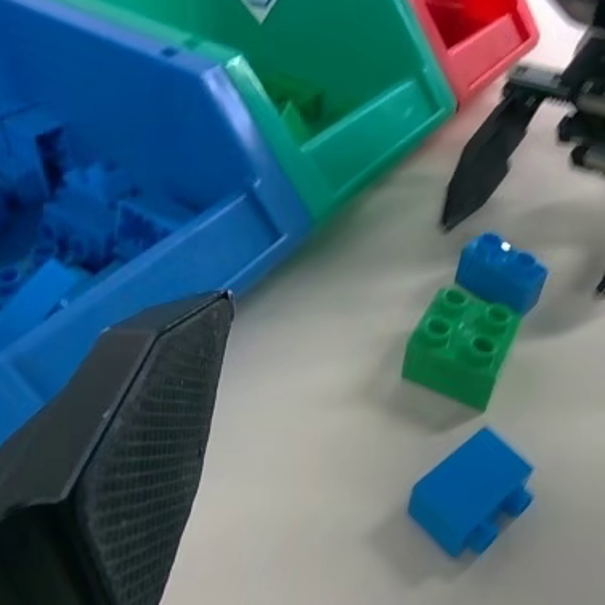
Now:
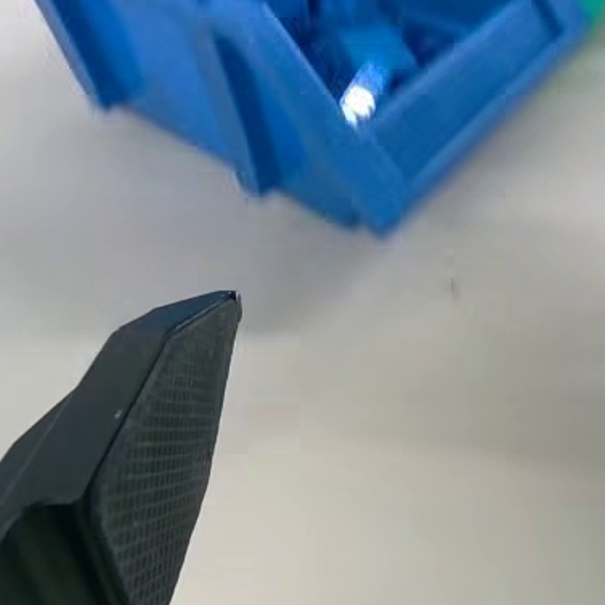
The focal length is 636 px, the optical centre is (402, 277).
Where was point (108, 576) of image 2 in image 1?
on the gripper
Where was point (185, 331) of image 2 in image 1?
on the gripper
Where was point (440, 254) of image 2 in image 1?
hidden
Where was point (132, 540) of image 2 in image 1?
on the gripper
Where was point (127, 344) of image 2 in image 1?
on the gripper
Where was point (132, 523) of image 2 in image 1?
on the gripper
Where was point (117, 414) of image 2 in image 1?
on the gripper
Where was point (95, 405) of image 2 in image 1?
on the gripper
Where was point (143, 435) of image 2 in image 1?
on the gripper
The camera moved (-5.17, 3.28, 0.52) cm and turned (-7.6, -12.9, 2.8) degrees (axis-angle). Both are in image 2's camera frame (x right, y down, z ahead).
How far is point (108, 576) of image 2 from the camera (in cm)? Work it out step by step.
Same point in image 1: it moves with the camera, so can't triangulate
Estimated depth: about 6.0 cm
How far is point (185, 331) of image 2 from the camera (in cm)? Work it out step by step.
Same point in image 1: it moves with the camera, so can't triangulate
Estimated depth: about 7.9 cm
